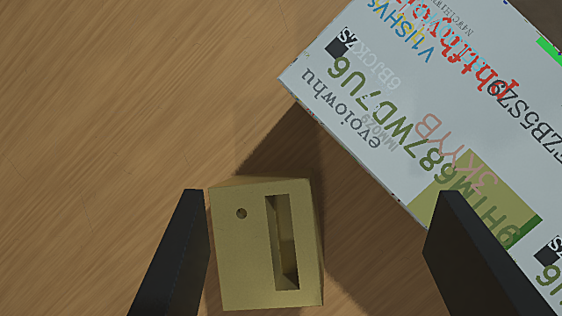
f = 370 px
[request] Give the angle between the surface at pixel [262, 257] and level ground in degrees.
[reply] 0
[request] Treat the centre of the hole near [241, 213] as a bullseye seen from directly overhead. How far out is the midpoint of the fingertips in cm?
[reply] 4
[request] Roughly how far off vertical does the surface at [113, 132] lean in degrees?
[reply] 90
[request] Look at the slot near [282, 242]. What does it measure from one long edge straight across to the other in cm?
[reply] 1
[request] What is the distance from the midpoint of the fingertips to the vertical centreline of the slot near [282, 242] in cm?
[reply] 3
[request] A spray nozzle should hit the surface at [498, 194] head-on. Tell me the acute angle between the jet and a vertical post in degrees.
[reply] 0
